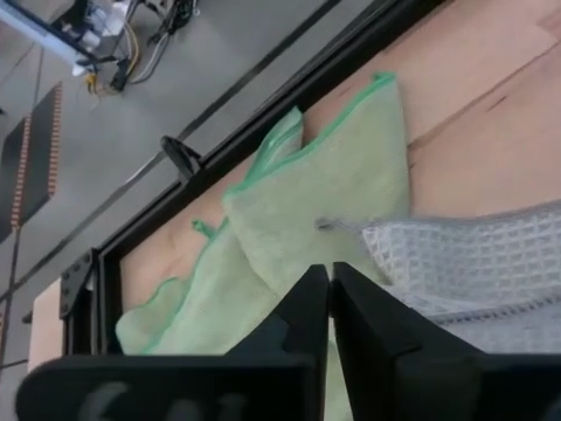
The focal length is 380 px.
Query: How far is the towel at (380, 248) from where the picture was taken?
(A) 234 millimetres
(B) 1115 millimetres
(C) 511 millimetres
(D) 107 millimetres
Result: A
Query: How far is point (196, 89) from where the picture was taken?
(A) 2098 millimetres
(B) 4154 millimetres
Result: A
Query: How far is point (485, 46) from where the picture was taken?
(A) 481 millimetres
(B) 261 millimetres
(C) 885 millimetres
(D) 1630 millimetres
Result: B
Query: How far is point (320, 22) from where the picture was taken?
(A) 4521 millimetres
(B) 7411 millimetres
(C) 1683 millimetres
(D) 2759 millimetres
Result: C
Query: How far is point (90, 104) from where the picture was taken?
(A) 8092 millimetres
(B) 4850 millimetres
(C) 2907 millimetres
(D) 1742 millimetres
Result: C
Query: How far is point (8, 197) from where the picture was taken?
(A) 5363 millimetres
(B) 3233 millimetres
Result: B
